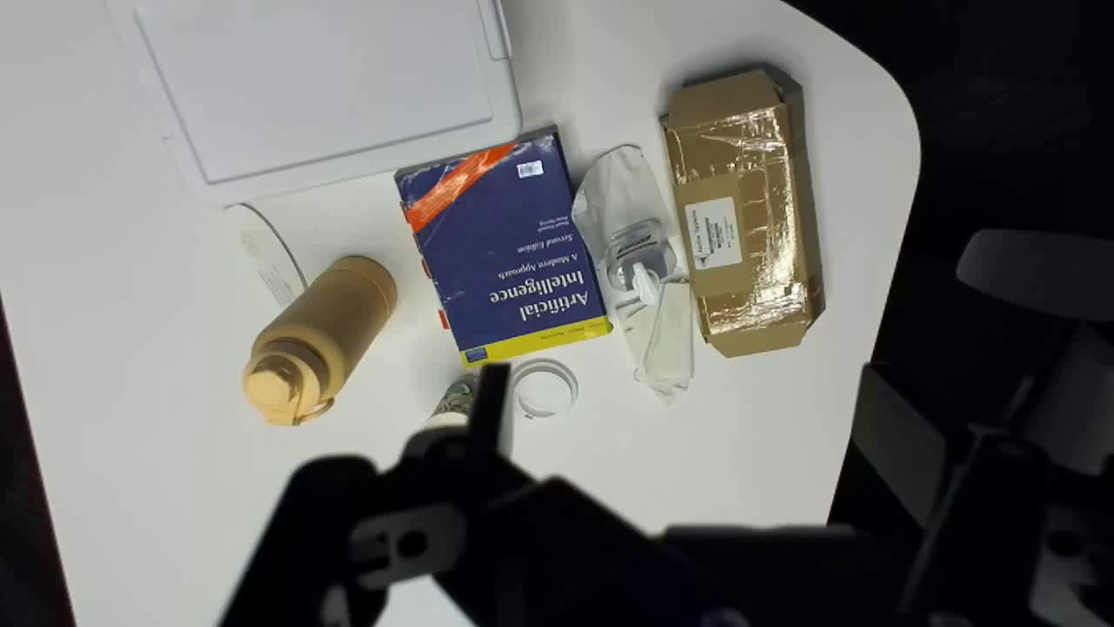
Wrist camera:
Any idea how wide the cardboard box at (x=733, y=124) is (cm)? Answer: Around 15.2 centimetres
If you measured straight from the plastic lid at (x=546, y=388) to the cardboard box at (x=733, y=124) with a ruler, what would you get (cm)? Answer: Around 38.8 centimetres
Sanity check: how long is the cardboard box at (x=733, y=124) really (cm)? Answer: Around 30.9 centimetres
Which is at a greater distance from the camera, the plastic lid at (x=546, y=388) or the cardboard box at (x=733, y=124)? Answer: The plastic lid
